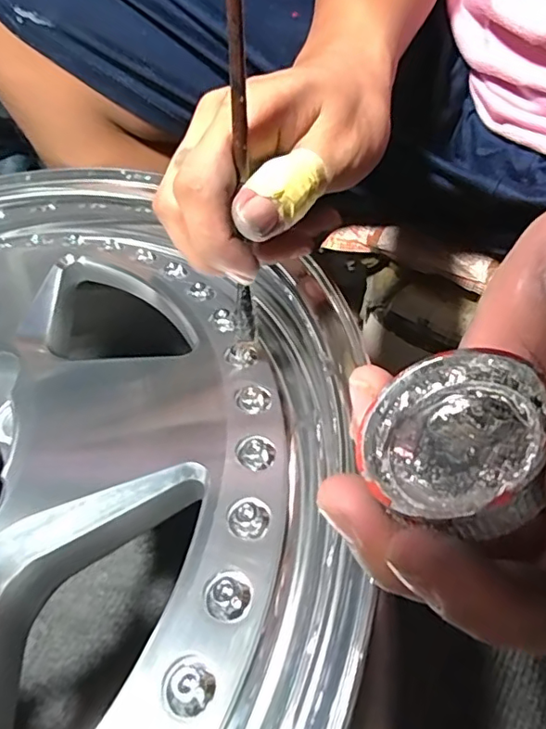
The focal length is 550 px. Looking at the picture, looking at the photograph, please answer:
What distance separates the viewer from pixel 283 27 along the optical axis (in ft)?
1.119

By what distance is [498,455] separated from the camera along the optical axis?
12.1 centimetres

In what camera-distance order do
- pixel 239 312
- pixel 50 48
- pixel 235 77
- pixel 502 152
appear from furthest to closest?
pixel 502 152 > pixel 50 48 > pixel 239 312 > pixel 235 77

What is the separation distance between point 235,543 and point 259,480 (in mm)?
27

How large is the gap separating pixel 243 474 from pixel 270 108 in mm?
148

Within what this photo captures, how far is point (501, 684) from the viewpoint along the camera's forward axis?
33.4 cm

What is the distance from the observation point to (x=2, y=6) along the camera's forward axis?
0.306 meters

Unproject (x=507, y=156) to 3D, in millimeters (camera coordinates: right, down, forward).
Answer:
(161, -143, 355)

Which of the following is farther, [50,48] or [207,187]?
[50,48]

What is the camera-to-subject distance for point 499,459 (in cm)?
12.0

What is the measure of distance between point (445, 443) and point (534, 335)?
0.059m

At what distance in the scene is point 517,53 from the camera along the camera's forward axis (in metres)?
0.322

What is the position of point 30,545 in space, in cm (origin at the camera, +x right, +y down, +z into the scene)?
(-9.2, 6.8, 22.5)

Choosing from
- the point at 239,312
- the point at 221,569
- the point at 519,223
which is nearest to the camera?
the point at 221,569

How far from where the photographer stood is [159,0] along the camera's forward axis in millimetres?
313

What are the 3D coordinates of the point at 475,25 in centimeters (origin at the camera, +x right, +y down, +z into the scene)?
(13.7, -23.0, 34.3)

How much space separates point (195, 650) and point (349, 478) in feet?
0.347

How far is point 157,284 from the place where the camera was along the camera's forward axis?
32.5 cm

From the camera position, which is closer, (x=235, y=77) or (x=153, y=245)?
(x=235, y=77)

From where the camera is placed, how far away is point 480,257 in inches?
17.06

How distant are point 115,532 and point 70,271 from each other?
18.1cm

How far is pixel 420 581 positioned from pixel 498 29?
0.362m

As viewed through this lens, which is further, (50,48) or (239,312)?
(50,48)
